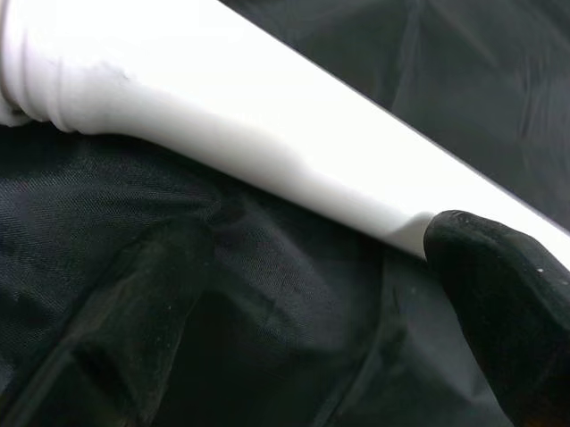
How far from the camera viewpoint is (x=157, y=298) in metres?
0.065

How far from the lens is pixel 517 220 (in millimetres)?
118

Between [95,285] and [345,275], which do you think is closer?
[95,285]

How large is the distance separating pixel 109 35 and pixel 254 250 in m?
0.061

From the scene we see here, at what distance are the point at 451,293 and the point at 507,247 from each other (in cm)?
2.1

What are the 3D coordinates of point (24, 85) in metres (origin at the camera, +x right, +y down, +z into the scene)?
(-0.051, -0.025, 0.071)

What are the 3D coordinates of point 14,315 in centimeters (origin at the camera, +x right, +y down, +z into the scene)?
(-6.0, 2.3, 8.0)

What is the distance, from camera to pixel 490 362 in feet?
0.230

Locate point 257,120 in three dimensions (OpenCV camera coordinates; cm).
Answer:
(-0.6, -2.2, 8.4)

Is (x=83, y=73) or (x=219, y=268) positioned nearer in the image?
(x=83, y=73)

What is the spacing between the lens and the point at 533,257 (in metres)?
0.064

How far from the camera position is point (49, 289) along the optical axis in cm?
8.3

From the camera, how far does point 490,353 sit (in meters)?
0.070

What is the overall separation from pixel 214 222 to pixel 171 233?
0.026 m

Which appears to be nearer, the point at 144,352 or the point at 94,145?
the point at 144,352

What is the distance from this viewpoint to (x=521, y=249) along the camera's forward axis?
66mm

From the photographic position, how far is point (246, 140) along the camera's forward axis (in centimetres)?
8.6

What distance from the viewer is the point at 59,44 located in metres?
0.065

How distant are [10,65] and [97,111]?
0.016 m

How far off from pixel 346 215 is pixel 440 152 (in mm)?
37

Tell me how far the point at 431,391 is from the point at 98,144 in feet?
0.413
